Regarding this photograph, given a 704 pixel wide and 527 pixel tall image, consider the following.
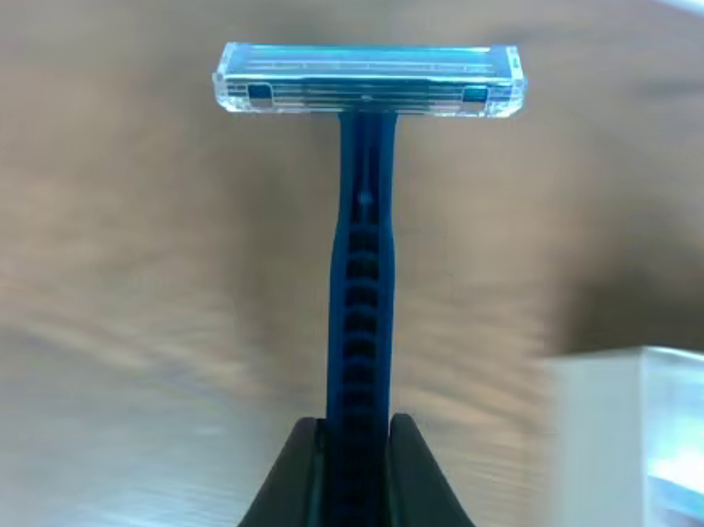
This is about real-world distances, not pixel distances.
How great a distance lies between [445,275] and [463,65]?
24.1 cm

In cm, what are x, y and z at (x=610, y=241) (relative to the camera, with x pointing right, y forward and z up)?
(16.9, 34.7, 1.4)

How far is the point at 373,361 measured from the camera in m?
0.08

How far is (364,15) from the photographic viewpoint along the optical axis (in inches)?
13.65

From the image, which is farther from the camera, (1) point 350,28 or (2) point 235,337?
(1) point 350,28

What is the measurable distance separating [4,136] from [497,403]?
1.027 ft

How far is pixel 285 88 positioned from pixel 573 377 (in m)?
0.25

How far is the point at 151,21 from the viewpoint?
313 mm

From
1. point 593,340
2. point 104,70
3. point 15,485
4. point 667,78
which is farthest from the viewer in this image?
point 667,78

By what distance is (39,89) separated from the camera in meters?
0.29

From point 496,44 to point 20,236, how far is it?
32.1cm

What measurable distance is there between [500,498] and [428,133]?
220mm

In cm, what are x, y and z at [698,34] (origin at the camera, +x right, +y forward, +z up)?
(26.8, 40.7, 17.7)

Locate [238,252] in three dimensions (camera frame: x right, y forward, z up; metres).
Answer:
(-0.063, 0.293, 0.006)

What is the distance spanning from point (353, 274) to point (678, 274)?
1.134 ft

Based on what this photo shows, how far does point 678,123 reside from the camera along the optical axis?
0.38m

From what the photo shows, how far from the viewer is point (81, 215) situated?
0.28 metres

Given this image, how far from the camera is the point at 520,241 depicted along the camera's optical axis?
332 millimetres

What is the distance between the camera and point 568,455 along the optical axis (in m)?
0.27

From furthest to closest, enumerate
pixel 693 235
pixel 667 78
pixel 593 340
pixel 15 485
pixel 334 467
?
pixel 667 78 → pixel 693 235 → pixel 593 340 → pixel 15 485 → pixel 334 467

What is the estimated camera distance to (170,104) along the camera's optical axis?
304 mm

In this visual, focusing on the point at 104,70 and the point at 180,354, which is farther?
the point at 104,70

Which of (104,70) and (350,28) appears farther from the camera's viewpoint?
(350,28)
